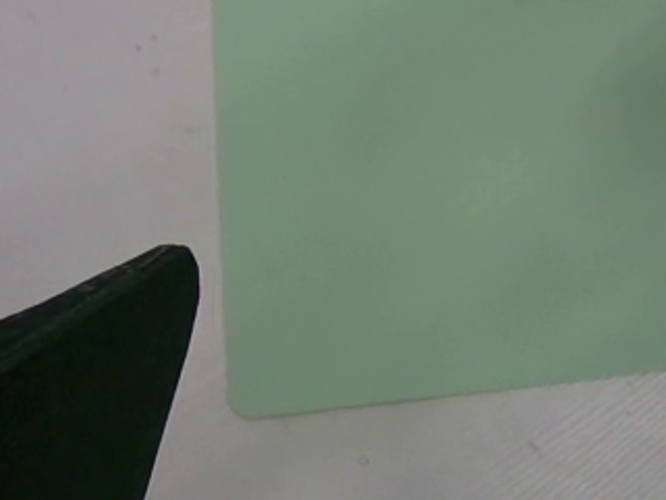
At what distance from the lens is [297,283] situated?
342 millimetres

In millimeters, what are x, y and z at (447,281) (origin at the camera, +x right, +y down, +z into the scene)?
(48, 13, 340)

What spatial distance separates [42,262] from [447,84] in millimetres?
183

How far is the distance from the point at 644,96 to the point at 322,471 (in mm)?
214

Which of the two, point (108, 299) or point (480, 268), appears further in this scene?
point (480, 268)

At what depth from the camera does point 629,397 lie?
0.329 meters

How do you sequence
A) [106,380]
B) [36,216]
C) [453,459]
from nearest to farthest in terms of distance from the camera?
[106,380] → [453,459] → [36,216]

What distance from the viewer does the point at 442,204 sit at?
1.135ft

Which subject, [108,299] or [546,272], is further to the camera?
[546,272]

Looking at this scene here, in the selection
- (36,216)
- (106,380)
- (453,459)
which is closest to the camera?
(106,380)

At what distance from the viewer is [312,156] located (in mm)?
351

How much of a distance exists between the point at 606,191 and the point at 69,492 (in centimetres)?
28.3

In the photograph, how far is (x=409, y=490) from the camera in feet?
1.071

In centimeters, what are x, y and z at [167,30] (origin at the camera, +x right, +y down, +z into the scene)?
(-7.2, -9.7, 36.4)

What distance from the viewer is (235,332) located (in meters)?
0.339

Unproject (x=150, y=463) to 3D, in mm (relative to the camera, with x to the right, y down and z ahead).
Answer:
(-29, 34, 141)

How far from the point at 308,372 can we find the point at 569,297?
0.369ft

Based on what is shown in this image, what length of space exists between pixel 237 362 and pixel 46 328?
0.231 meters

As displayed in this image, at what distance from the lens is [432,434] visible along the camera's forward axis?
1.082 ft

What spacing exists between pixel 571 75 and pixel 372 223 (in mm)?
114

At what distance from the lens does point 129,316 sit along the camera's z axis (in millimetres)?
130

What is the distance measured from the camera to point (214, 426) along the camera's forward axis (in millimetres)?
333

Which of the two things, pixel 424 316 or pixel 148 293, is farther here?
pixel 424 316
